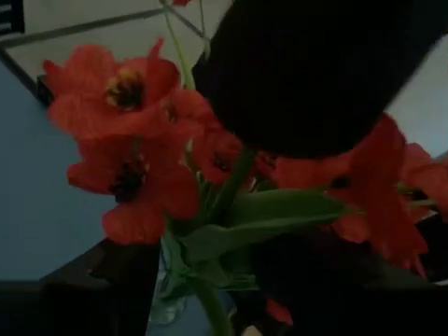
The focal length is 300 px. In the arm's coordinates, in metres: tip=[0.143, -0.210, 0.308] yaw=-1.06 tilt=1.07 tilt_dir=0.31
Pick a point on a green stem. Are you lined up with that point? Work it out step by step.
Green stem: at (241, 171)
Spot straight below the gripper: (218, 223)
Offset right in the picture ≈ -0.009 m (as if seen from straight overhead; perspective puts the point's pixel right of the landing spot)
Offset up in the picture ≈ -0.003 m
Picture right, in the arm's axes = (cos(yaw), sin(yaw)) = (cos(-1.06), sin(-1.06)) = (0.489, -0.872)
Picture up, in the arm's axes = (-sin(yaw), cos(yaw)) = (0.872, 0.489)
Move = offset right × picture right + offset up × picture up = -0.009 × (0.489, -0.872) + (-0.003) × (0.872, 0.489) = (-0.007, 0.006) m
Goal = tip + move = (0.143, -0.210) + (-0.007, 0.006) = (0.136, -0.204) m
Length of the move = √((-0.007)² + 0.006²) = 0.009 m
Lined up (within 0.02 m)? 0.009 < 0.02, so yes
